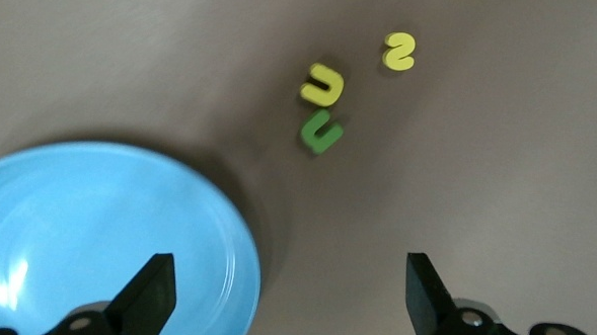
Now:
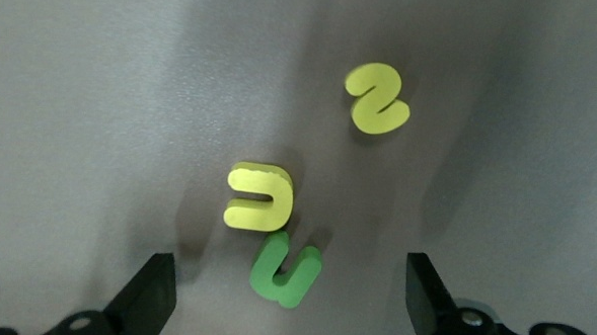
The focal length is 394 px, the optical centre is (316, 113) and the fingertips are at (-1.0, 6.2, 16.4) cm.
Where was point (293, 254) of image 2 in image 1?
[329, 123]
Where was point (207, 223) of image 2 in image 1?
[285, 91]
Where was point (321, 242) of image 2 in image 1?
[343, 122]
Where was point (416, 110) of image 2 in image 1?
[417, 63]
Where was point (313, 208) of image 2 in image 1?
[345, 102]
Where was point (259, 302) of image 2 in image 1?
[300, 147]
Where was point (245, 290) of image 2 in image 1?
[294, 138]
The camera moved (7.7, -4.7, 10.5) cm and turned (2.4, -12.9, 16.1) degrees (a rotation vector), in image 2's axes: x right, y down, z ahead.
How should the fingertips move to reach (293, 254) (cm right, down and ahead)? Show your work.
Match in image 1: (329, 123)
Lens distortion: small
With the camera's turn undone = (329, 123) rotated by (-2.4, 12.9, -16.1) degrees = (424, 123)
Parallax in x = 424 - 293 = 131 px
Pixels from centre = 424 - 316 = 108 px
Depth = (focal length * move right - pixels from centre * move ahead) / parallax = (394 * 7.7 - 108 * 10.5) / 131 = (3033.8 - 1134) / 131 = 1899.8 / 131 = 14.5 cm
Right of the camera = (x - centre x) * depth / focal length = (293 - 316) * 14.5 / 394 = -0.8 cm
Down from the camera = (y - centre y) * depth / focal length = (254 - 113) * 14.5 / 394 = 5.2 cm
Offset = (right, down, depth) - fingertips = (-0.8, 5.2, 14.5) - (-1.0, 6.2, 16.4) = (0.2, -1.0, -1.9) cm
Would the fingertips close on that exact spot? maybe
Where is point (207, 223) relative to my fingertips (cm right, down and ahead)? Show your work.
Match in image 1: (285, 91)
Lens distortion: small
With the camera's turn undone = (285, 91) rotated by (-2.4, 12.9, -16.1) degrees = (370, 104)
Parallax in x = 370 - 207 = 163 px
Pixels from centre = 370 - 316 = 54 px
Depth = (focal length * move right - pixels from centre * move ahead) / parallax = (394 * 7.7 - 54 * 10.5) / 163 = (3033.8 - 567) / 163 = 2466.8 / 163 = 15.1 cm
Right of the camera = (x - centre x) * depth / focal length = (207 - 316) * 15.1 / 394 = -4.2 cm
Down from the camera = (y - centre y) * depth / focal length = (223 - 113) * 15.1 / 394 = 4.2 cm
Offset = (right, down, depth) - fingertips = (-4.2, 4.2, 15.1) - (-1.0, 6.2, 16.4) = (-3.2, -2.0, -1.3) cm
Would the fingertips close on that exact spot? no
